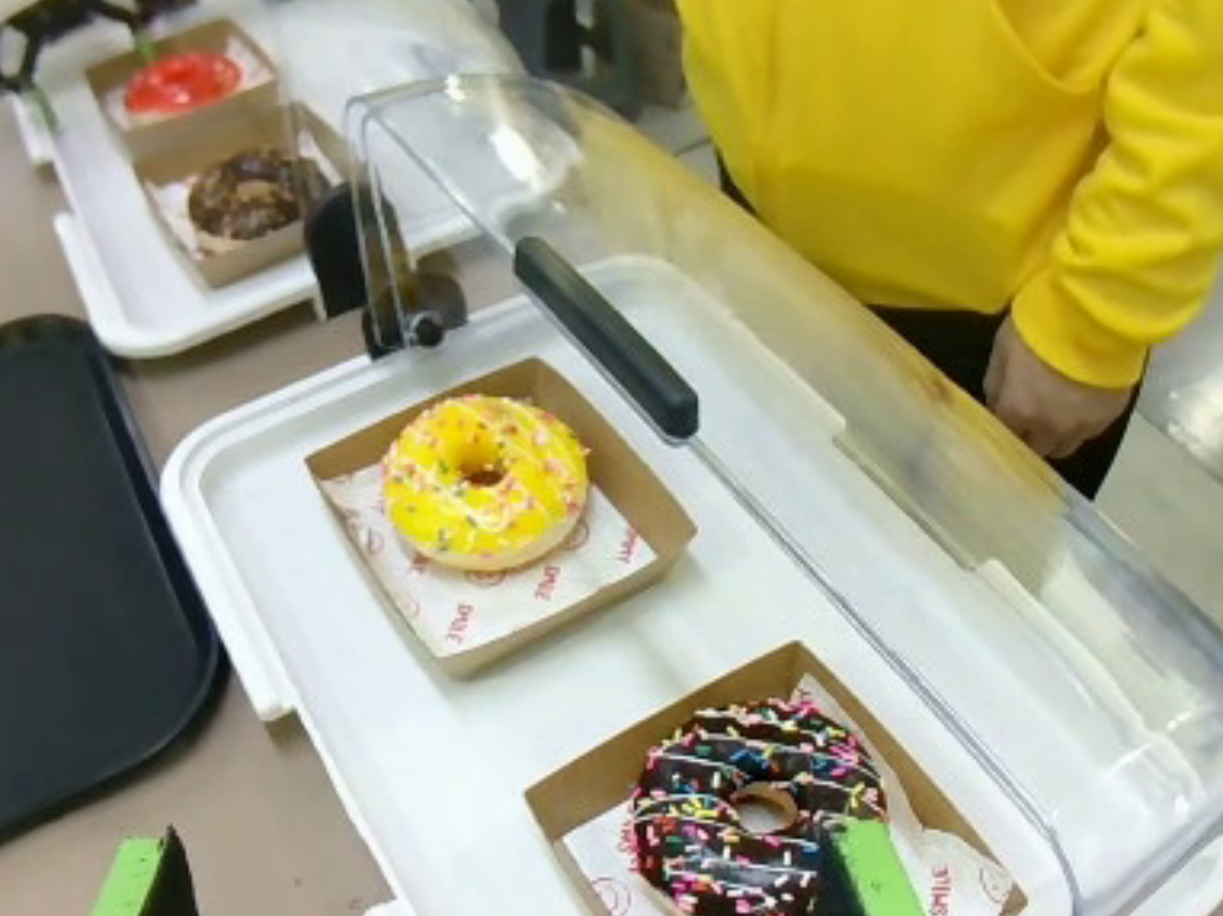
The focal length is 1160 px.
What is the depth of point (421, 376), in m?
0.599
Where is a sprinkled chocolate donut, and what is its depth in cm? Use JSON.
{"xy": [779, 754], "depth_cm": 41.0}
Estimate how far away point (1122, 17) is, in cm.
43.7
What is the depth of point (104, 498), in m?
0.572
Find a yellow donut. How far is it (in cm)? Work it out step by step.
Pixel: (488, 482)
Endpoints: (385, 482), (587, 482)
Span in the image = 587 - 385 = 202 px
Physical span ≈ 9.1 cm
Depth = focal length * physical span / span in the image = 1160 * 9.1 / 202 = 52.3 cm
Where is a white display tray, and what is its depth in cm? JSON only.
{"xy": [430, 754], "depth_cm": 46.2}
